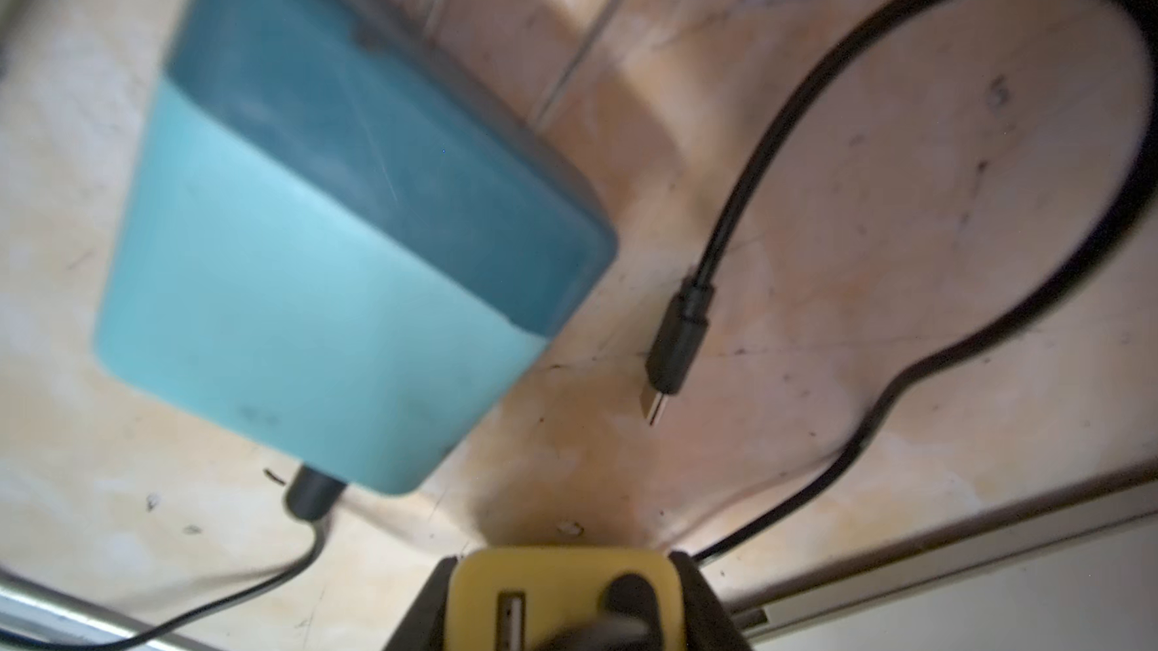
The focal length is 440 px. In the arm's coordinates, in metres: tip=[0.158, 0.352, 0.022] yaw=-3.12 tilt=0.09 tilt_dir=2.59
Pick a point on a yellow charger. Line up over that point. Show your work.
Yellow charger: pixel (565, 583)
Spot straight below the gripper: (557, 537)
Offset right in the picture ≈ -0.001 m
Offset up in the picture ≈ 0.018 m (as if seen from straight overhead; perspective puts the point's pixel below the landing spot)
Picture right, in the arm's axes = (cos(yaw), sin(yaw)) = (cos(-3.12), sin(-3.12)) = (-1.000, -0.022)
Picture up, in the arm's axes = (-sin(yaw), cos(yaw)) = (0.022, -1.000)
Move = offset right · picture right + offset up · picture up = -0.001 · (-1.000, -0.022) + 0.018 · (0.022, -1.000) = (0.001, -0.018) m
Target = tip + move = (0.158, 0.352) + (0.001, -0.018) = (0.159, 0.334) m
Length of the move = √(0.001² + (-0.018)²) = 0.018 m
Lined up before the move (within 0.02 m)? 0.018 < 0.02, so yes
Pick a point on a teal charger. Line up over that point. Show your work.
Teal charger: pixel (347, 249)
Spot straight below the gripper: (557, 537)
Offset right in the picture ≈ -0.022 m
Offset up in the picture ≈ 0.078 m
Picture right, in the arm's axes = (cos(yaw), sin(yaw)) = (cos(-3.12), sin(-3.12)) = (-1.000, -0.022)
Picture up, in the arm's axes = (-sin(yaw), cos(yaw)) = (0.022, -1.000)
Move = offset right · picture right + offset up · picture up = -0.022 · (-1.000, -0.022) + 0.078 · (0.022, -1.000) = (0.024, -0.078) m
Target = tip + move = (0.158, 0.352) + (0.024, -0.078) = (0.182, 0.274) m
Length of the move = √(0.024² + (-0.078)²) = 0.082 m
Lined up before the move (within 0.02 m)? 0.082 ≥ 0.02, so no
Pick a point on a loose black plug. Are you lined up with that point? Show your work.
Loose black plug: pixel (675, 338)
Spot straight below the gripper: (557, 537)
Offset right in the picture ≈ 0.018 m
Offset up in the picture ≈ 0.056 m
Picture right, in the arm's axes = (cos(yaw), sin(yaw)) = (cos(-3.12), sin(-3.12)) = (-1.000, -0.022)
Picture up, in the arm's axes = (-sin(yaw), cos(yaw)) = (0.022, -1.000)
Move = offset right · picture right + offset up · picture up = 0.018 · (-1.000, -0.022) + 0.056 · (0.022, -1.000) = (-0.017, -0.056) m
Target = tip + move = (0.158, 0.352) + (-0.017, -0.056) = (0.141, 0.296) m
Length of the move = √((-0.017)² + (-0.056)²) = 0.059 m
Lined up (within 0.02 m)? 0.059 ≥ 0.02, so no
